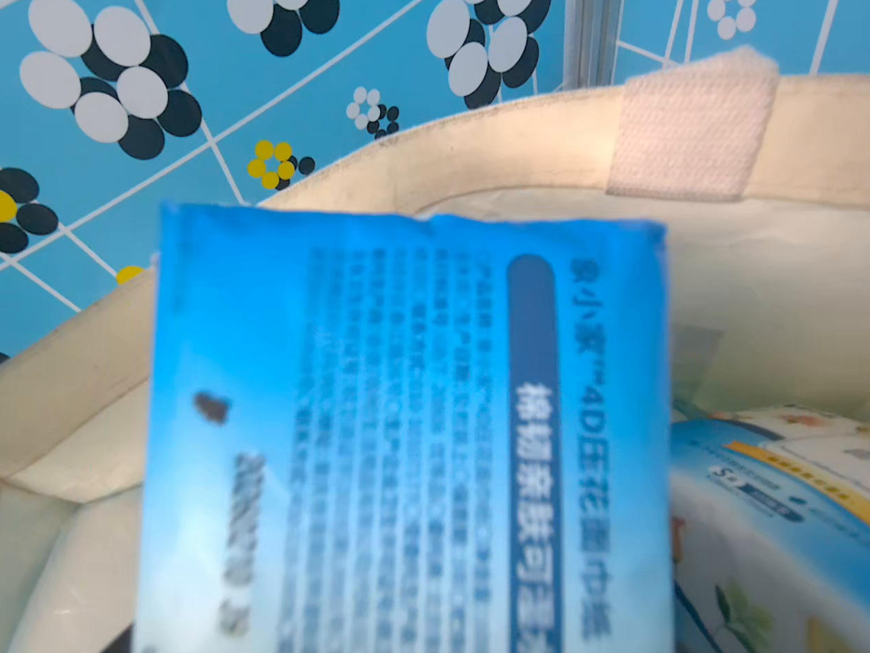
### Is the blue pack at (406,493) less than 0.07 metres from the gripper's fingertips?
Yes

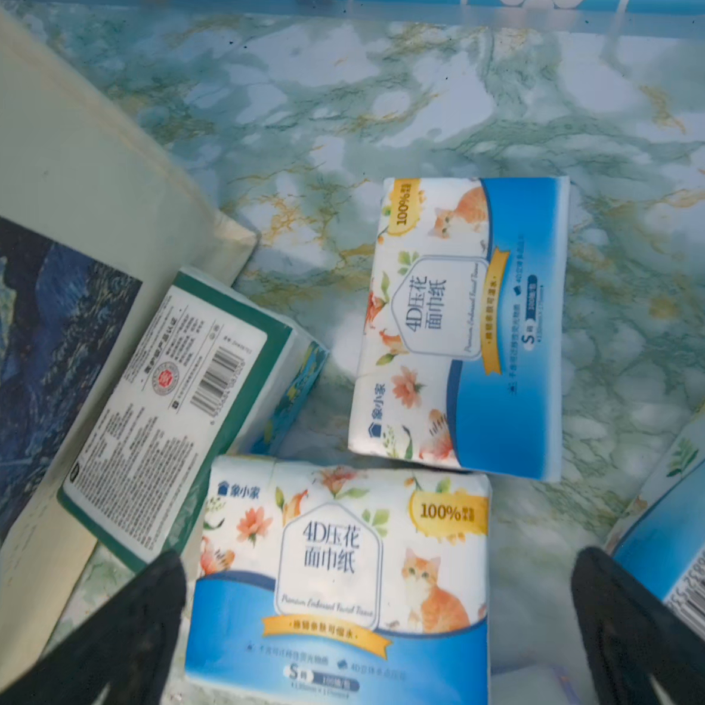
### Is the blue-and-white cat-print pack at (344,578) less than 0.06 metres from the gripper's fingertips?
No

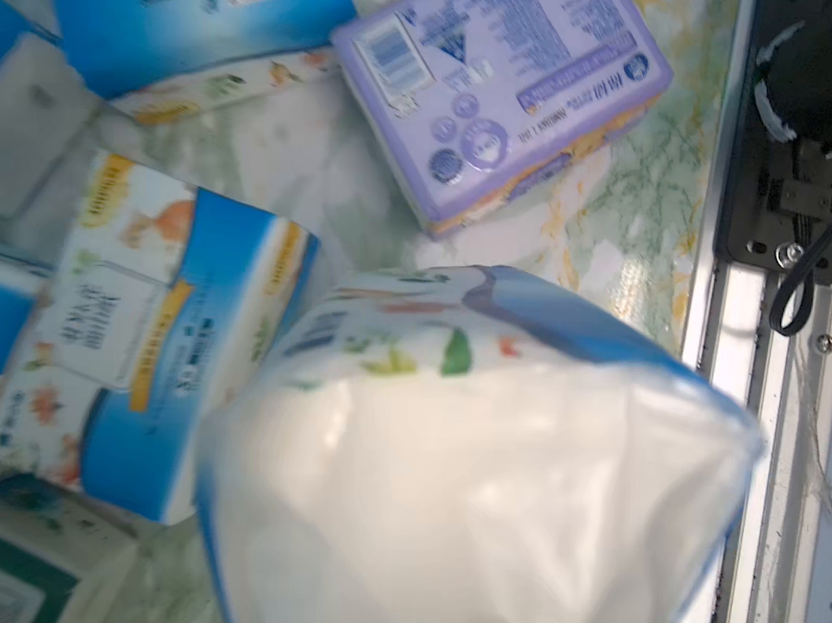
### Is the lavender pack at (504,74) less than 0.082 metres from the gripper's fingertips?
No

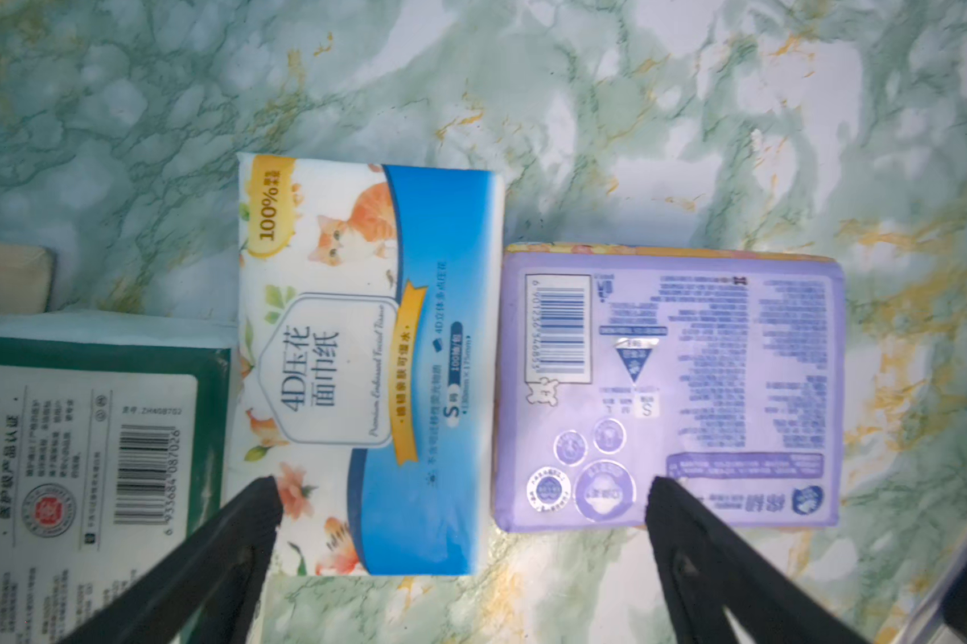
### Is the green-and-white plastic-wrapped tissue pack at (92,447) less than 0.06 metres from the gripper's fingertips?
No

